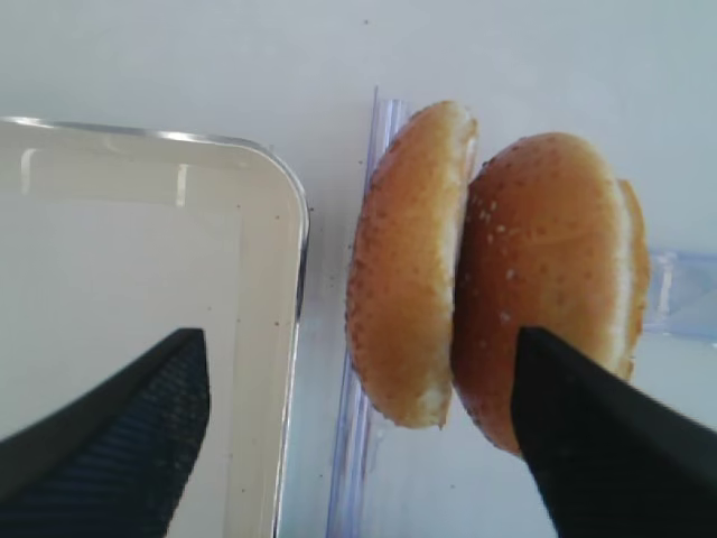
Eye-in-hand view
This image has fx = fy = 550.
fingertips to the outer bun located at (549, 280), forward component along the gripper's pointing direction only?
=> 1.0 cm
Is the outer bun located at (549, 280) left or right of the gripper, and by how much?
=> right: 4.4 cm
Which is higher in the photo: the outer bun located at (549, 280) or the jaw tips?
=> the outer bun located at (549, 280)
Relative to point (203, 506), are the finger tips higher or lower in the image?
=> higher
